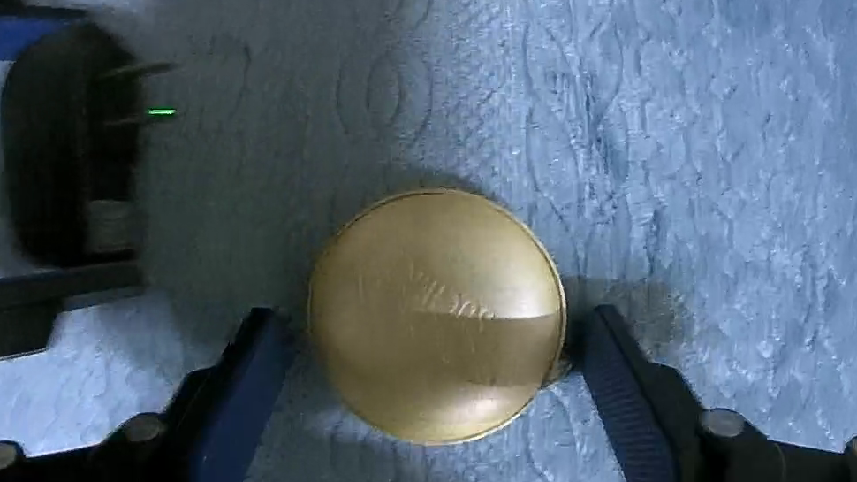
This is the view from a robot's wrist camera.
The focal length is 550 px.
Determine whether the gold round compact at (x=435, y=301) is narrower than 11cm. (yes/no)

Yes.

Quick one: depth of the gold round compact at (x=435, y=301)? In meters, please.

Approx. 0.103m.

